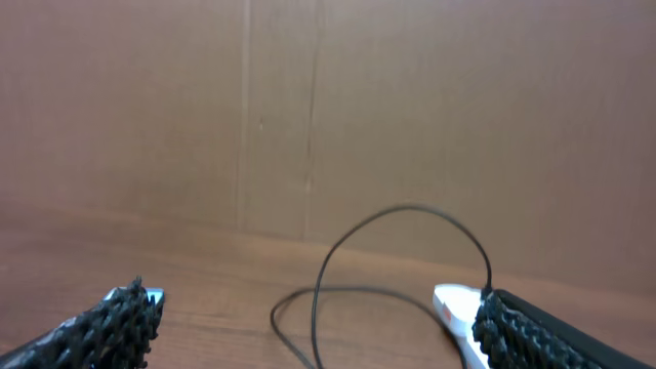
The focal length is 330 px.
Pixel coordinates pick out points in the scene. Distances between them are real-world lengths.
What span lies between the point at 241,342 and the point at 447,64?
1.710 ft

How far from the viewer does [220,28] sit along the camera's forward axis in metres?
0.624

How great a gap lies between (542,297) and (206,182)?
65.1 cm

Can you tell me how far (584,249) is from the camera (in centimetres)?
57.3

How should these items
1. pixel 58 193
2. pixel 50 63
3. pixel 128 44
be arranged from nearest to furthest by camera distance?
1. pixel 128 44
2. pixel 50 63
3. pixel 58 193

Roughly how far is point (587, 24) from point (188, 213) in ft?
2.624

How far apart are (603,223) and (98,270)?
83.5 cm

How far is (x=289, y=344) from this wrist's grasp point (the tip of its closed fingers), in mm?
345

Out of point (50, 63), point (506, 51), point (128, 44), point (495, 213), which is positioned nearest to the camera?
point (506, 51)

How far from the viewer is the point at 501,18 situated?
1.724 ft

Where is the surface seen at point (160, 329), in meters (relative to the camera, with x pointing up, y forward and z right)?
(-0.181, 0.409, -0.204)

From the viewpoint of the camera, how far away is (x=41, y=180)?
79.9 centimetres

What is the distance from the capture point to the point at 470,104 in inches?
22.12

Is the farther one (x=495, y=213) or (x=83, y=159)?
(x=83, y=159)

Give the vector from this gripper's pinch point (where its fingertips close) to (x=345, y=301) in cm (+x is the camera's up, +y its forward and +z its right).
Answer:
(-14.0, 39.4, 3.1)

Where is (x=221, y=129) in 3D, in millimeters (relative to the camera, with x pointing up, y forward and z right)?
(108, 669, -208)

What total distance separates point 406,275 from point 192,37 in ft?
1.958

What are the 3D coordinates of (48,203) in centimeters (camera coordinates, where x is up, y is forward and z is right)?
(-4.8, 78.3, -65.7)

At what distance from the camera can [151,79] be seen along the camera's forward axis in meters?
0.679

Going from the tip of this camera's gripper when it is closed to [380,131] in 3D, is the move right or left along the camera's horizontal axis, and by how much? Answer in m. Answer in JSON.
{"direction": "right", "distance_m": 0.101}

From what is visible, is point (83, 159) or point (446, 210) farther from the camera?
point (83, 159)

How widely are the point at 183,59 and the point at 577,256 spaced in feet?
2.676

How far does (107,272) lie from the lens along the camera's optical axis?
52.1 cm

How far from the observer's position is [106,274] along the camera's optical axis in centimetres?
51.4

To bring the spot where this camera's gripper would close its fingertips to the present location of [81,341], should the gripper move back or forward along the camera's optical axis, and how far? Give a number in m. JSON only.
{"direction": "back", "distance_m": 0.029}

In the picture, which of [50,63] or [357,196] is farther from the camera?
[50,63]

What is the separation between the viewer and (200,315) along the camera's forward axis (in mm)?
438
